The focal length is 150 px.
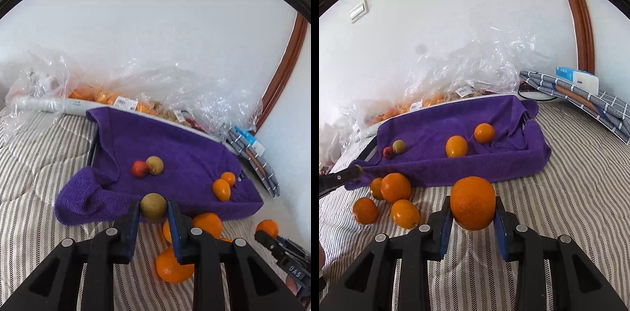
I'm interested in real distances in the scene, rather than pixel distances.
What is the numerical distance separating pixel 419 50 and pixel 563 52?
1.704ft

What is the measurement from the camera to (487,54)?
0.342m

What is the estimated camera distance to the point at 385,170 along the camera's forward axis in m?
0.184

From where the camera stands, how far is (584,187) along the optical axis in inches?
5.46

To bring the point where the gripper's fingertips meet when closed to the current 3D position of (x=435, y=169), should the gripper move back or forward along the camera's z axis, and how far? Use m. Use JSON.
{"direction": "forward", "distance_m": 0.043}

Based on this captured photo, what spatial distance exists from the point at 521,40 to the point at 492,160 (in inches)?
11.24

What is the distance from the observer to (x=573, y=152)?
188 mm

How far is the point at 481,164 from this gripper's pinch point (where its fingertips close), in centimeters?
4.9

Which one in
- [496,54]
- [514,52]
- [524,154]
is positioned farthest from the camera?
[496,54]

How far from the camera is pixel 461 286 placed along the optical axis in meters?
0.088

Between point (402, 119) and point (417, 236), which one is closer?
point (417, 236)

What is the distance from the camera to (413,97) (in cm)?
44.2

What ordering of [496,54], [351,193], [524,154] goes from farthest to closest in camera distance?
[496,54] > [351,193] > [524,154]

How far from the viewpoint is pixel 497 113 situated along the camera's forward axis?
0.284 m

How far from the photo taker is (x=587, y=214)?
0.371 feet

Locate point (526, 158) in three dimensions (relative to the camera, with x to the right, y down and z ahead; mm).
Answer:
(56, 4, 154)

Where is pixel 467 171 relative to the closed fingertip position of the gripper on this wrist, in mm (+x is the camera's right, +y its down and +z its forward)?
(-8, -25, 40)

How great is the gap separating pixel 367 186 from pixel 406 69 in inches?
16.32

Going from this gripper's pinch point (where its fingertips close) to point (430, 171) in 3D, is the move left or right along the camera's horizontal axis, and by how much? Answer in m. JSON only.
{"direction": "left", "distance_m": 0.053}

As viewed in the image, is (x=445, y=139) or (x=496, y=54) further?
(x=496, y=54)

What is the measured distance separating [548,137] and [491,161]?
128 millimetres

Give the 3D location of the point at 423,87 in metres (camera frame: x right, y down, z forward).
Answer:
(-0.169, -0.229, 0.437)

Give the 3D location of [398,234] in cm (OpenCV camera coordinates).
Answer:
(-9.0, 9.1, 13.8)

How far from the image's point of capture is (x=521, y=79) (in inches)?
13.98

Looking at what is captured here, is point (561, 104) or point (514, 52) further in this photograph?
point (561, 104)

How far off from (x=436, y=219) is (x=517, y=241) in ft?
0.166

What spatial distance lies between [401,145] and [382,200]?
0.374 feet
